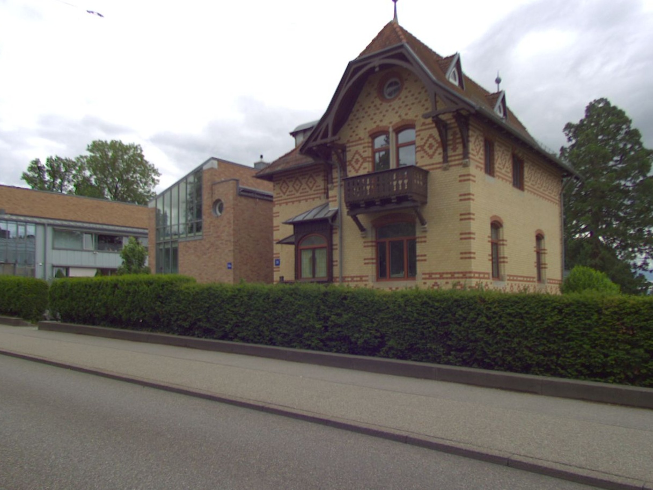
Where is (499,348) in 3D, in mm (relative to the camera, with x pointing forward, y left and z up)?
(8352, -2634, -1540)

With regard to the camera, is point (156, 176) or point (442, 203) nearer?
point (442, 203)

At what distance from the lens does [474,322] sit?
8.59 m

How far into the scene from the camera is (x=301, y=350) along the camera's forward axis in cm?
1055

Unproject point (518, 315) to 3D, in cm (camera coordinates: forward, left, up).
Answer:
(824, -286, -103)

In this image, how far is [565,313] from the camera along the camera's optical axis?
26.0ft

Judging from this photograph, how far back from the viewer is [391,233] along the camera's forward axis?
19.9 meters

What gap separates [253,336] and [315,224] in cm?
1061

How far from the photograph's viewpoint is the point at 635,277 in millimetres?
58233

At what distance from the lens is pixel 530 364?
322 inches

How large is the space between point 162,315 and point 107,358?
123 inches

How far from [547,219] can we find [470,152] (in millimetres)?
8295

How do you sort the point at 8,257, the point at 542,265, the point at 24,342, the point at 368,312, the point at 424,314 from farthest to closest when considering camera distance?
the point at 8,257 → the point at 542,265 → the point at 24,342 → the point at 368,312 → the point at 424,314

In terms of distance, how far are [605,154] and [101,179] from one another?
60764mm

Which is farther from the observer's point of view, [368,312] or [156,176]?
[156,176]

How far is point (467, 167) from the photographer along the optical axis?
59.3ft

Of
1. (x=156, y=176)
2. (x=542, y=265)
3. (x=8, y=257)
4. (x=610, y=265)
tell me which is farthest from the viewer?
(x=156, y=176)

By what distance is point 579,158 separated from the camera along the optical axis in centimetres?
5515

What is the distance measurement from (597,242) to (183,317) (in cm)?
5150

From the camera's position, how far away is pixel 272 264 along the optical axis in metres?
28.9

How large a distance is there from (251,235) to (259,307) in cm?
1673

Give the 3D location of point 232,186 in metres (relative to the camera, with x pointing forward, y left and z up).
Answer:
(27.04, 4.80, 2.88)

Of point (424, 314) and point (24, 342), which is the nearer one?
point (424, 314)
